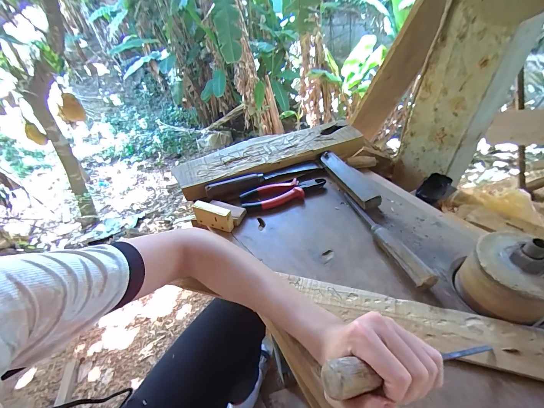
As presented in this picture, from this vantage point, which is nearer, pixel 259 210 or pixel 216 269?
pixel 216 269

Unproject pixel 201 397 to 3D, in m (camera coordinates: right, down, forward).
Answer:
(-0.137, 0.378, 0.518)

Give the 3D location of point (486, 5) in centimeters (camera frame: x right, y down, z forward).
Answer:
(39.0, -36.2, 48.4)

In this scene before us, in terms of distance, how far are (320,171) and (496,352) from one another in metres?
0.421

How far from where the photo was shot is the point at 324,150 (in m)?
0.642

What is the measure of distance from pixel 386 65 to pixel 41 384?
169.9cm

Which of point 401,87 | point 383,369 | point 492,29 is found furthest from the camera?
point 401,87

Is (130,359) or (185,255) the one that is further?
(130,359)

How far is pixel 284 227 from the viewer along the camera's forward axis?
517 mm

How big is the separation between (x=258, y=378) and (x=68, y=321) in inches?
27.20

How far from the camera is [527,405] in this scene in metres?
0.286

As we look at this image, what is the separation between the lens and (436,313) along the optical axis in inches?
14.15

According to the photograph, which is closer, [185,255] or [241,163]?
[185,255]

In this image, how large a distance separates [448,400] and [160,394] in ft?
1.460

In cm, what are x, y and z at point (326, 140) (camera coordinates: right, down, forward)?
(13.8, -16.0, 66.8)

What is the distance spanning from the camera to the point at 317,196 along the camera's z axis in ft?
1.879

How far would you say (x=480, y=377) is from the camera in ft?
1.004

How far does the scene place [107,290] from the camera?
30.0 centimetres

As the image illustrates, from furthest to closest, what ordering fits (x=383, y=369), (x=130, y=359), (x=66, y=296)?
(x=130, y=359) > (x=66, y=296) > (x=383, y=369)

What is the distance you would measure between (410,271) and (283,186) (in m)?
0.293

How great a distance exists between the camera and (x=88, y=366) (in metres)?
1.093

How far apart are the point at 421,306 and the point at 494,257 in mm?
111

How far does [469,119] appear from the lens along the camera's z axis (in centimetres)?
59.8
